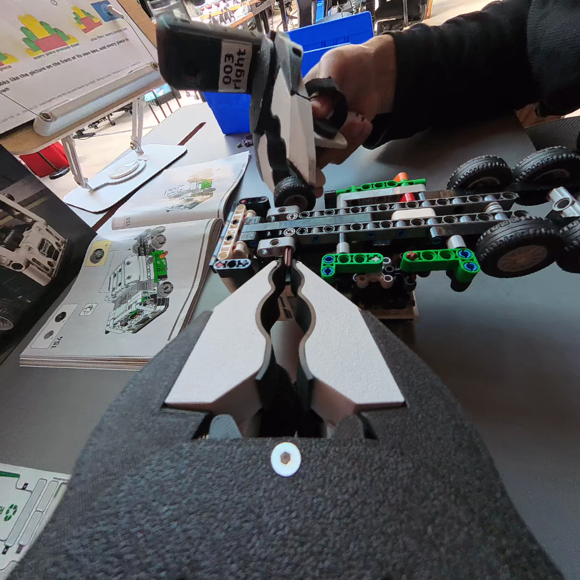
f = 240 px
How much farther from the viewer is point (404, 65) than point (549, 200), in millimeters?
=> 125
i need the depth for point (198, 462)
(in millimeters)
=> 49
Camera distance of point (124, 443), in millimeters?
=> 56
Guess how far point (190, 205) is from the lens. (in millimeters)
=> 334
Tell me: point (114, 225) or point (554, 149), which is nearer the camera?
=> point (554, 149)
Can you measure point (198, 462) to point (404, 65), in millimeters?
=> 374
How far is point (124, 443) from point (114, 225), in millimeters?
=> 388
